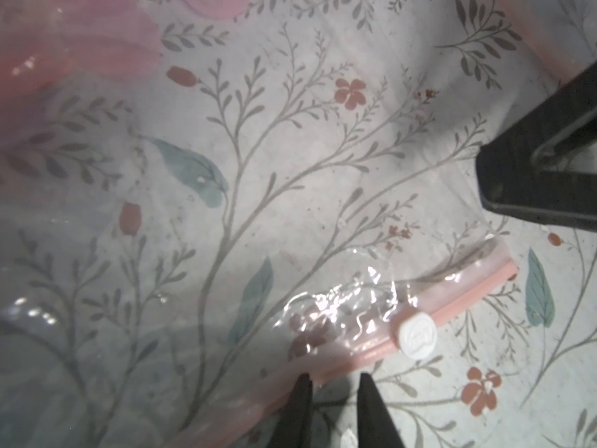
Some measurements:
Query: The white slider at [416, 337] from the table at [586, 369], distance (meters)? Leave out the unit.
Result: 0.090
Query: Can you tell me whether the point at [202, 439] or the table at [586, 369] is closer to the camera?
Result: point at [202, 439]
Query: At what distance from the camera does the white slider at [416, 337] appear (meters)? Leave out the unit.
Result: 0.104
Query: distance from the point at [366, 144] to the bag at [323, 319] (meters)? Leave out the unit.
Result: 0.067
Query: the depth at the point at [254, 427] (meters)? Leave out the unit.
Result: 0.094
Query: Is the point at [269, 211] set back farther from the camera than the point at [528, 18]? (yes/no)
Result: no
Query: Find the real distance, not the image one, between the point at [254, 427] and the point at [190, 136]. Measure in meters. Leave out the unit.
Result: 0.093
